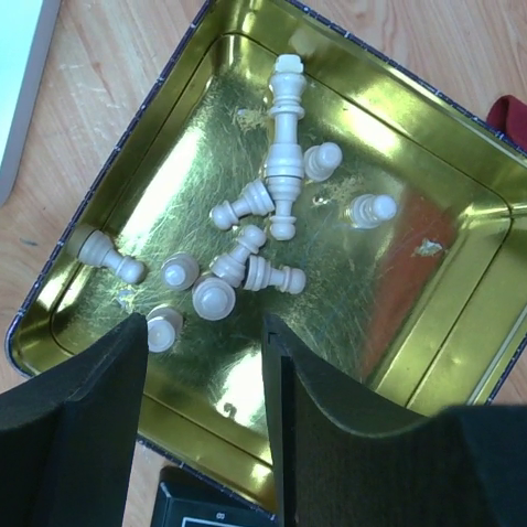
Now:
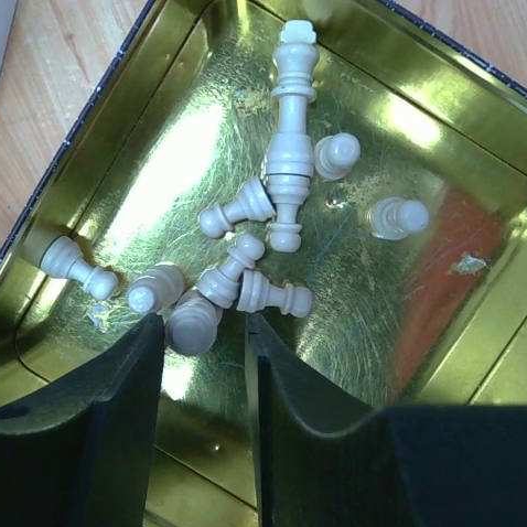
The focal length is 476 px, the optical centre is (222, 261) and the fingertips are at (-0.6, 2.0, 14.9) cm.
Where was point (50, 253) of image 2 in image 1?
[87, 244]
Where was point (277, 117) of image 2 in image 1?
[273, 131]
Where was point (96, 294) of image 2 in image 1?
[127, 279]
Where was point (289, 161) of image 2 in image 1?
[285, 165]
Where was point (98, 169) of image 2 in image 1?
[126, 174]
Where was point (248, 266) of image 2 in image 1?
[253, 251]
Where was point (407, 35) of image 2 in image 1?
[374, 67]
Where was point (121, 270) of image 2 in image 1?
[144, 259]
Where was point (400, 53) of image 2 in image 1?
[369, 81]
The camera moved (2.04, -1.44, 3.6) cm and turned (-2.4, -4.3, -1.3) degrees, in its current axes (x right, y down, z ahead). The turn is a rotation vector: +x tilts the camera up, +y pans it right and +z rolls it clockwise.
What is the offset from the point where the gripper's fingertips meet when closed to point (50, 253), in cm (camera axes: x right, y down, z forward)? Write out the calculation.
Same point in image 1: (87, 244)
Lens distortion: small
Corrected for the turn = (87, 244) rotated by (2.4, 4.3, 1.3) degrees = (125, 222)
Parallax in x = 125 - 50 = 75 px
Pixels from centre = 125 - 222 = -97 px
Depth = (focal length × move right - pixels from centre × move ahead) / parallax = (476 × 2.04 - (-97) × 3.6) / 75 = (971.04 - (-349.2)) / 75 = 1320.24 / 75 = 17.6 cm
Right of the camera = (x - centre x) × depth / focal length = (50 - 222) × 17.6 / 476 = -6.4 cm
Down from the camera = (y - centre y) × depth / focal length = (253 - 261) × 17.6 / 476 = -0.3 cm
From the fingertips = (right, down, depth) - fingertips = (-6.4, -0.3, 17.6) - (-0.6, 2.0, 14.9) = (-5.8, -2.3, 2.7) cm
Would closing now pinch that exact spot? no
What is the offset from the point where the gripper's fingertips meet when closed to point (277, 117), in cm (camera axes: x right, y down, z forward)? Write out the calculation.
Same point in image 1: (273, 131)
Lens distortion: small
Corrected for the turn = (273, 131) rotated by (2.4, 4.3, 1.3) degrees = (314, 109)
Parallax in x = 314 - 277 = 37 px
Pixels from centre = 314 - 222 = 92 px
Depth = (focal length × move right - pixels from centre × move ahead) / parallax = (476 × 2.04 - 92 × 3.6) / 37 = (971.04 - 331.2) / 37 = 639.84 / 37 = 17.3 cm
Right of the camera = (x - centre x) × depth / focal length = (277 - 222) × 17.3 / 476 = 2.0 cm
Down from the camera = (y - centre y) × depth / focal length = (117 - 261) × 17.3 / 476 = -5.2 cm
From the fingertips = (right, down, depth) - fingertips = (2.0, -5.2, 17.3) - (-0.6, 2.0, 14.9) = (2.6, -7.2, 2.4) cm
Would closing now pinch that exact spot? no
